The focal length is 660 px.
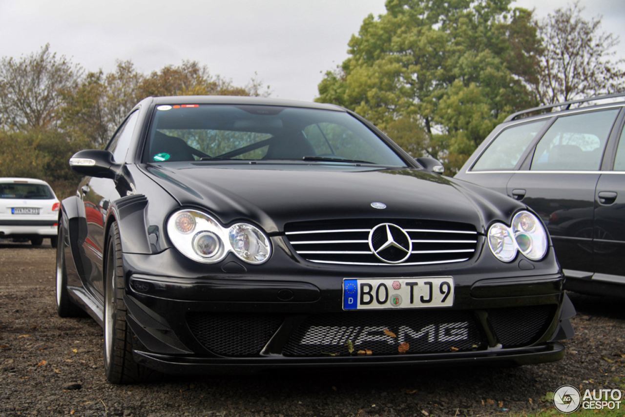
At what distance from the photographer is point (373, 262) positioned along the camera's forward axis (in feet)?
8.63

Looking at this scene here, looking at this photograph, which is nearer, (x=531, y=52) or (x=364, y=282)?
(x=364, y=282)

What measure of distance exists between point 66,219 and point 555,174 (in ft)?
12.2

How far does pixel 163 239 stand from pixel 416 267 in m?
1.02

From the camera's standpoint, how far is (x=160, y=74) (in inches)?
1593

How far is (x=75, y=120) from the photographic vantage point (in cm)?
3941

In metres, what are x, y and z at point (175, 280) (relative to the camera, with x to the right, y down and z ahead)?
(-0.52, 0.27, 2.52)

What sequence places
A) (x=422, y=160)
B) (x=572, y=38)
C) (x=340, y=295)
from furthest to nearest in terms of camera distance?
(x=572, y=38), (x=422, y=160), (x=340, y=295)

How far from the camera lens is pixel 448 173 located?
37.8 m

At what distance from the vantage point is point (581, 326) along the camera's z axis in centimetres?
461

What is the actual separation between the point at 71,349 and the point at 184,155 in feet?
4.23

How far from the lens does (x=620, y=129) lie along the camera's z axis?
4879 mm

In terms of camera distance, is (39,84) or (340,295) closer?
(340,295)

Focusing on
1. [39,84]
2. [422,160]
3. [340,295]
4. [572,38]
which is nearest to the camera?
[340,295]

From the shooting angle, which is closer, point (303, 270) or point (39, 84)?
point (303, 270)

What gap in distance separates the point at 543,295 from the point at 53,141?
1477 inches

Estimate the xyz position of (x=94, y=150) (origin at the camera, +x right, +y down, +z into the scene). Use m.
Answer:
(-1.26, -0.33, 3.80)

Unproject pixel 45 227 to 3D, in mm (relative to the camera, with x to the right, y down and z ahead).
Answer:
(-5798, 419, 14344)

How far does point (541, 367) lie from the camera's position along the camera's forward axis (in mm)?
3447

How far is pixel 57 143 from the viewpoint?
121ft

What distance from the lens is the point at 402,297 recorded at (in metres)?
2.58

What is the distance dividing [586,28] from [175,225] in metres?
30.7

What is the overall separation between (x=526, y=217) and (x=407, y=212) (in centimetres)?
64
